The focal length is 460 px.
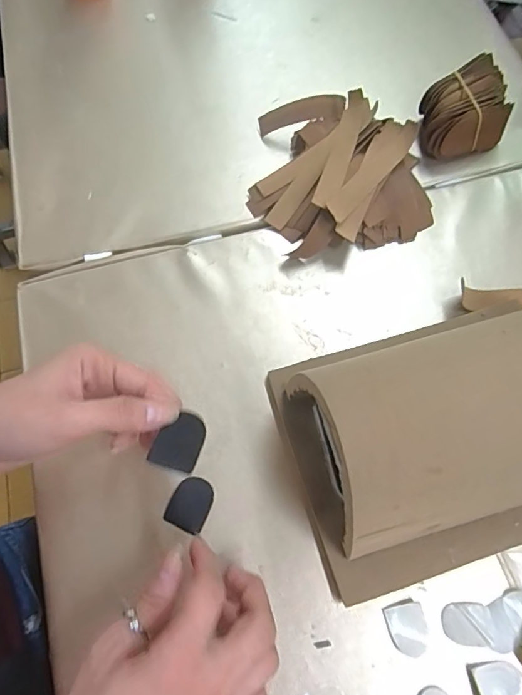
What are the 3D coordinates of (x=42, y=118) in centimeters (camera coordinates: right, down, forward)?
(-21.1, -22.2, 44.5)

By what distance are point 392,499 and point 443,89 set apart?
14.09 inches

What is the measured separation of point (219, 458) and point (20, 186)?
0.991 feet

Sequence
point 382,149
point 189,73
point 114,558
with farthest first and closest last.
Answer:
1. point 189,73
2. point 382,149
3. point 114,558

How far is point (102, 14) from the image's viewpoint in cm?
50.0

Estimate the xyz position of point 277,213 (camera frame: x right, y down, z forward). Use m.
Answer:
(0.015, -0.116, 0.395)

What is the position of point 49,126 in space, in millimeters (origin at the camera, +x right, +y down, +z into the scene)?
(-203, -212, 441)

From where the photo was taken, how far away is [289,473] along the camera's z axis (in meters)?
0.32

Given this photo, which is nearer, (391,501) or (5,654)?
(391,501)

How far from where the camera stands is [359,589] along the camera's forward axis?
284mm

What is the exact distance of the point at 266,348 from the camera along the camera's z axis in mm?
355

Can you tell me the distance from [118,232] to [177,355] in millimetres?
130

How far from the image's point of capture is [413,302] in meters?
0.37

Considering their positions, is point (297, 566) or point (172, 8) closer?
point (297, 566)

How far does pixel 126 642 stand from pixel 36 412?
0.13 m

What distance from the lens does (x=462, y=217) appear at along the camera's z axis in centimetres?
39.8

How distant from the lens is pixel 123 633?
0.782 ft

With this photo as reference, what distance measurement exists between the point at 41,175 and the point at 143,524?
0.32 metres

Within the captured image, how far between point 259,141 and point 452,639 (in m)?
0.42

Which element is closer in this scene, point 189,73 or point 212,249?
point 212,249

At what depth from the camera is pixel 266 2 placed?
49.7cm

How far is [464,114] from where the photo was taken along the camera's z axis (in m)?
0.38

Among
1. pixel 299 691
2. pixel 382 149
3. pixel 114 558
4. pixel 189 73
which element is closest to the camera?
pixel 299 691
